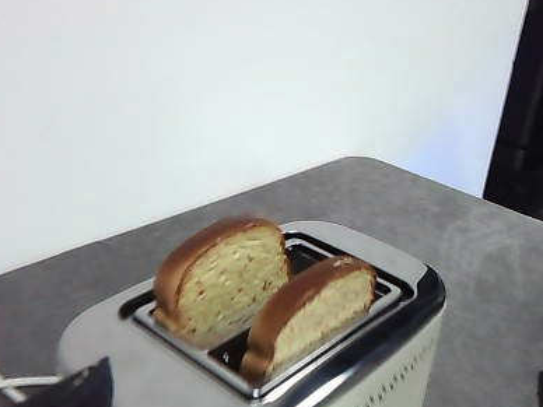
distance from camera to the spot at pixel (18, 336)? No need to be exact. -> 0.66 meters
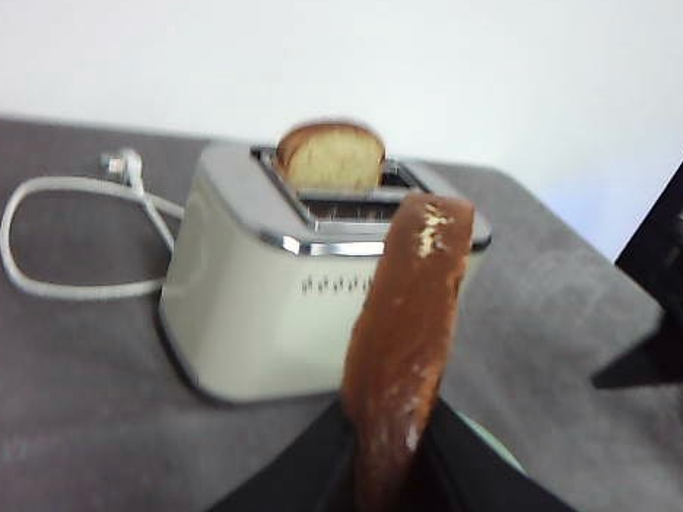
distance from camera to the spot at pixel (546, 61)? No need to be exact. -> 1.20 meters
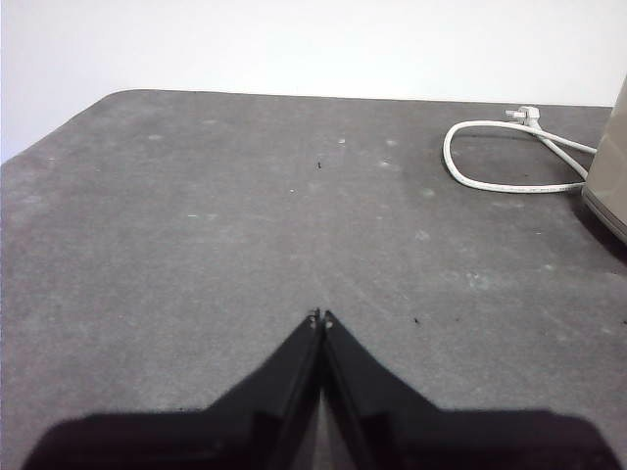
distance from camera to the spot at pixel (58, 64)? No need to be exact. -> 0.71 meters
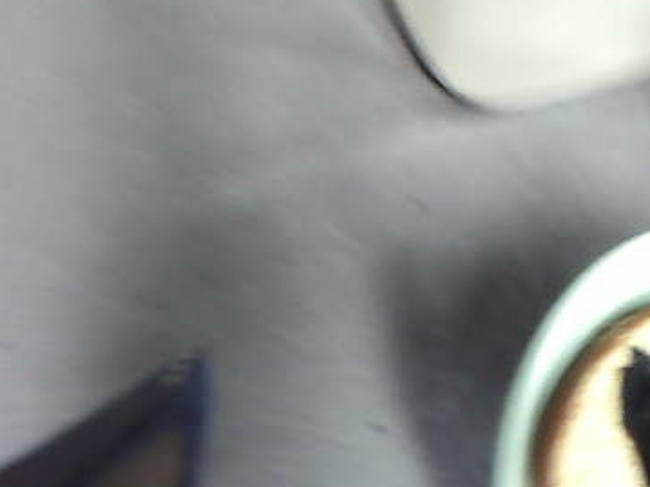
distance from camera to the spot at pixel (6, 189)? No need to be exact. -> 0.45 meters
